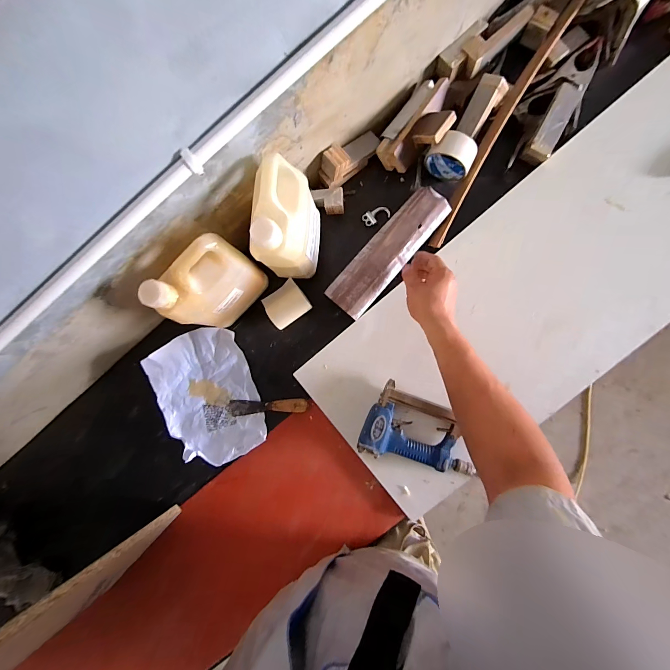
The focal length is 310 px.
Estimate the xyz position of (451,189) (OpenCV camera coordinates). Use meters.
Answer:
(0.231, -0.290, 0.618)

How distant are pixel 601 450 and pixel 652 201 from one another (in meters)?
1.196

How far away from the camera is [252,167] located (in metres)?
0.491

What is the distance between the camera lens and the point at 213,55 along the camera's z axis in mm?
338

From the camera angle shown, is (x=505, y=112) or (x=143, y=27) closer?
(x=143, y=27)

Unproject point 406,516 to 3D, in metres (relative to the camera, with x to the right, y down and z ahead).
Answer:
(0.143, 0.364, 0.622)

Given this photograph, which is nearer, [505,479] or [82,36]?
[82,36]

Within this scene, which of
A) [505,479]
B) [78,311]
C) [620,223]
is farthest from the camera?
[620,223]

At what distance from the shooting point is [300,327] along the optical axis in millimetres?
664

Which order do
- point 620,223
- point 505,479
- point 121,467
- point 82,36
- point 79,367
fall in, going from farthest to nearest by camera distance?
point 121,467, point 79,367, point 620,223, point 505,479, point 82,36

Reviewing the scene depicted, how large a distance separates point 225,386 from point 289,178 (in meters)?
0.440

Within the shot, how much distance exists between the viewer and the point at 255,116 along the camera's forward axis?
16.46 inches

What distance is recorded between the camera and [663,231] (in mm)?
577

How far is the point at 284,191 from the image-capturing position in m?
0.468

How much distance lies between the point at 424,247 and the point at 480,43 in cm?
37.9

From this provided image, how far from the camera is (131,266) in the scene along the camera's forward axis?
502 millimetres

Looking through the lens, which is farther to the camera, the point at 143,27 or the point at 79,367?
the point at 79,367

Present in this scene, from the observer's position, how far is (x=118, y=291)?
0.531 meters

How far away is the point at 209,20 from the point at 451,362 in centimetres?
48.0

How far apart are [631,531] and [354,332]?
1612 mm

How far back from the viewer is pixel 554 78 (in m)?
0.605

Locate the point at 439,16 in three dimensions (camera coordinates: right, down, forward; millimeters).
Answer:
(171, -521, 508)

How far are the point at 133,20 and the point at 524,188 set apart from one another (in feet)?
2.106
